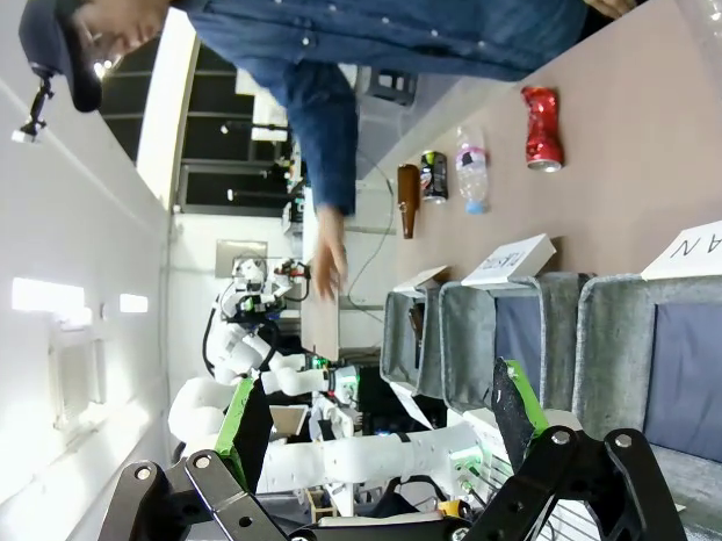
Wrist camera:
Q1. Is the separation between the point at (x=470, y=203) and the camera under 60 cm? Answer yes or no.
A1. no

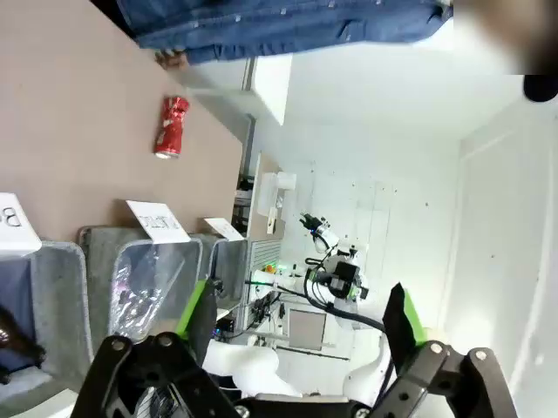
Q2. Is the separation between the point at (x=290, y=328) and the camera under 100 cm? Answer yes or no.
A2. no

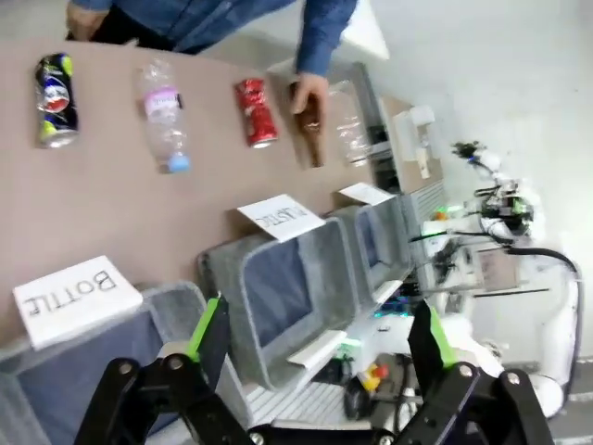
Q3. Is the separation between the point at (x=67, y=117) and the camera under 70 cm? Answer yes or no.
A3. yes

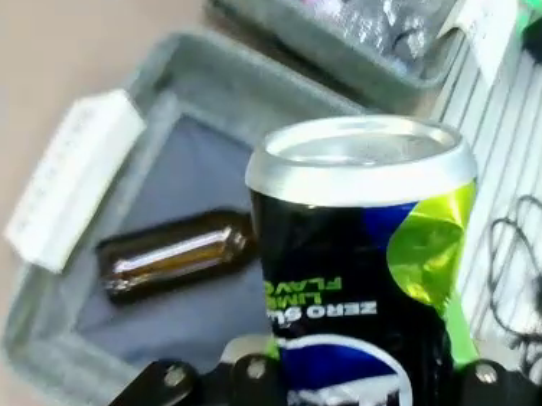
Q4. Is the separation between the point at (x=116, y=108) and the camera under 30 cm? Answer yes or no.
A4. no

